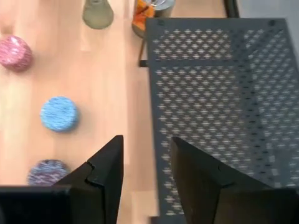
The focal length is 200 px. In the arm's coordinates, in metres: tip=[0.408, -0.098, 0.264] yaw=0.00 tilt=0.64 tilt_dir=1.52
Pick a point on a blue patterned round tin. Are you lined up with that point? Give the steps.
Blue patterned round tin: at (60, 113)
Going straight down, the gripper lands at: (131, 163)
Offset right in the image ≈ -0.126 m
Offset up in the image ≈ 0.082 m
Image right, in the arm's axes = (cos(yaw), sin(yaw)) = (cos(0.00), sin(0.00)) = (1.000, 0.000)
Image up, in the arm's axes = (-sin(yaw), cos(yaw)) = (0.000, 1.000)
Move = offset right * image right + offset up * image up = -0.126 * (1.000, 0.000) + 0.082 * (0.000, 1.000) = (-0.126, 0.082) m
New position = tip + move = (0.408, -0.098) + (-0.126, 0.082) = (0.282, -0.016) m
Length of the move = sqrt((-0.126)^2 + 0.082^2) = 0.150 m
Lined up (within 0.02 m)? 0.150 >= 0.02, so no
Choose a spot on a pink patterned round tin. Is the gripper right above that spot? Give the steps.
Pink patterned round tin: at (13, 51)
Going straight down, the gripper lands at: (131, 163)
Offset right in the image ≈ -0.223 m
Offset up in the image ≈ 0.200 m
Image right, in the arm's axes = (cos(yaw), sin(yaw)) = (cos(0.00), sin(0.00)) = (1.000, 0.000)
Image up, in the arm's axes = (-sin(yaw), cos(yaw)) = (0.000, 1.000)
Move = offset right * image right + offset up * image up = -0.223 * (1.000, 0.000) + 0.200 * (0.000, 1.000) = (-0.223, 0.200) m
New position = tip + move = (0.408, -0.098) + (-0.223, 0.200) = (0.185, 0.102) m
Length of the move = sqrt((-0.223)^2 + 0.200^2) = 0.300 m
Lined up (within 0.02 m)? 0.300 >= 0.02, so no
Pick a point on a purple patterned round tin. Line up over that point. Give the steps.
Purple patterned round tin: at (49, 172)
Going straight down, the gripper lands at: (131, 163)
Offset right in the image ≈ -0.134 m
Offset up in the image ≈ -0.017 m
Image right, in the arm's axes = (cos(yaw), sin(yaw)) = (cos(0.00), sin(0.00)) = (1.000, 0.000)
Image up, in the arm's axes = (-sin(yaw), cos(yaw)) = (0.000, 1.000)
Move = offset right * image right + offset up * image up = -0.134 * (1.000, 0.000) + (-0.017) * (0.000, 1.000) = (-0.134, -0.017) m
New position = tip + move = (0.408, -0.098) + (-0.134, -0.017) = (0.274, -0.115) m
Length of the move = sqrt((-0.134)^2 + (-0.017)^2) = 0.135 m
Lined up already (within 0.02 m)? 0.135 >= 0.02, so no
